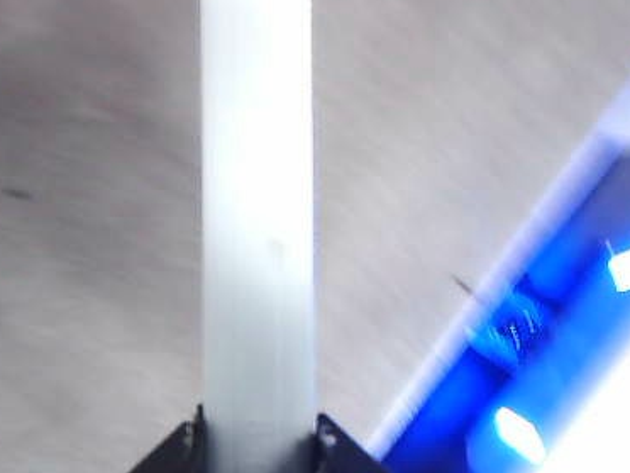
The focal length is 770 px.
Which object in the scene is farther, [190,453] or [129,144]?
[129,144]

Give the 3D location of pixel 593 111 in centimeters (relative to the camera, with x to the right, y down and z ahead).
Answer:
(9.2, -4.1, 26.8)

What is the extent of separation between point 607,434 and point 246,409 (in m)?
0.184

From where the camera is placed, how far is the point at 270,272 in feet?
0.372

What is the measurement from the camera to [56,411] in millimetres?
251

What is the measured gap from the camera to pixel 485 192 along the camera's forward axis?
0.264m

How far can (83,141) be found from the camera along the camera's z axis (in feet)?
0.857

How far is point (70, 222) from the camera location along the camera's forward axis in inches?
10.16

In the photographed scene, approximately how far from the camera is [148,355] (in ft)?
0.834

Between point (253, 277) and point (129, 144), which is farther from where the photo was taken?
point (129, 144)

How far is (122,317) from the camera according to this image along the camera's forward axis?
10.05 inches

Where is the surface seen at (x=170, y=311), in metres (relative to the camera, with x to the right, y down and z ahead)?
(-0.049, 0.025, 0.256)

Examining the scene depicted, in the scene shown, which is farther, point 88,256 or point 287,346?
point 88,256

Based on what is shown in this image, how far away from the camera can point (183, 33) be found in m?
0.266

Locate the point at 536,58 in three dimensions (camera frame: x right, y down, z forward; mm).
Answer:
(74, -59, 270)

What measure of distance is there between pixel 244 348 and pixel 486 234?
0.539 feet

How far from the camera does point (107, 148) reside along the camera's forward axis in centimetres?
26.1

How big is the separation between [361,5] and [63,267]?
13.5 centimetres

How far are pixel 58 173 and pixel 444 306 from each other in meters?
0.138

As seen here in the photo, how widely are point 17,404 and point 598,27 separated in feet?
0.763

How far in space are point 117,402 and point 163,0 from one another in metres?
0.138
